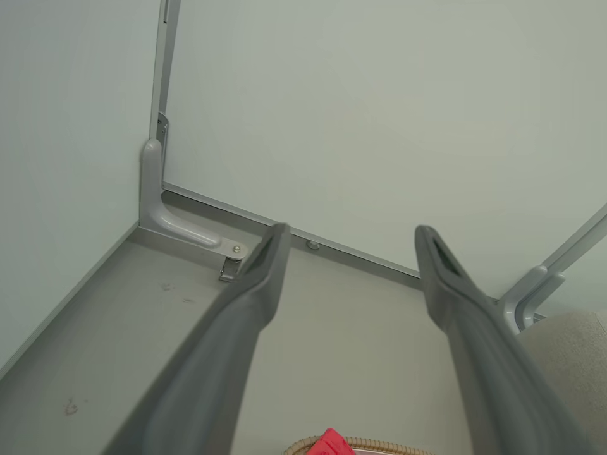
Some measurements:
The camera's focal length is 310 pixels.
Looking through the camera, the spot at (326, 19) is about 48.5 centimetres away.
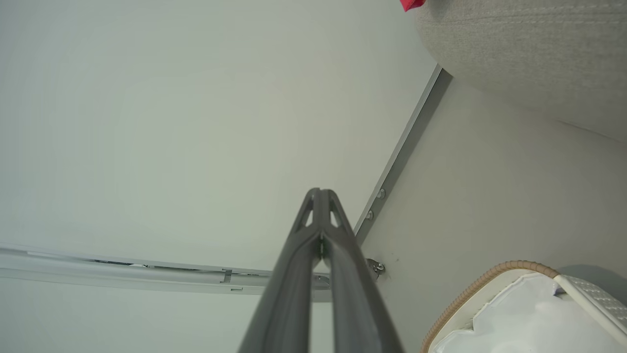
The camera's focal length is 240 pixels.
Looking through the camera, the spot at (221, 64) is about 54.7 centimetres away.
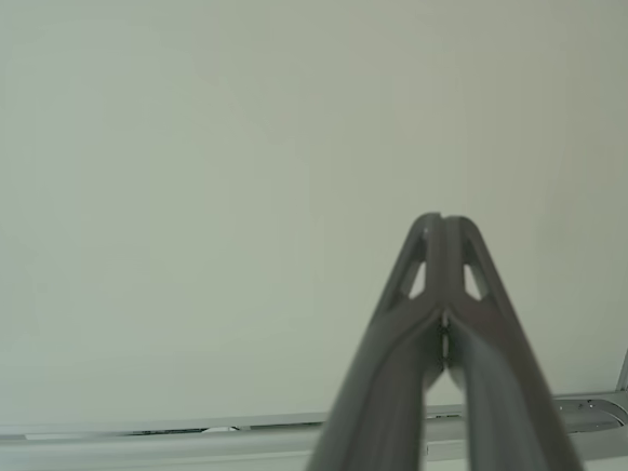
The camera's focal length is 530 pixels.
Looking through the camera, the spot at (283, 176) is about 70.9 centimetres away.
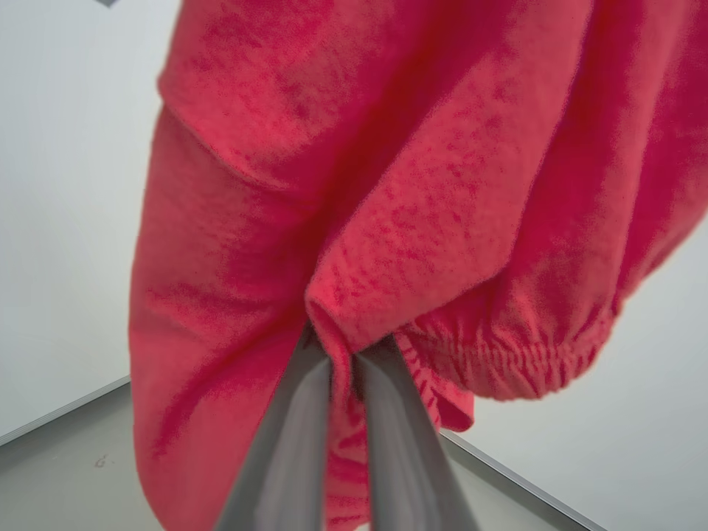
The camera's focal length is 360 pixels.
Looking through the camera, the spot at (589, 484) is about 58.6 centimetres away.
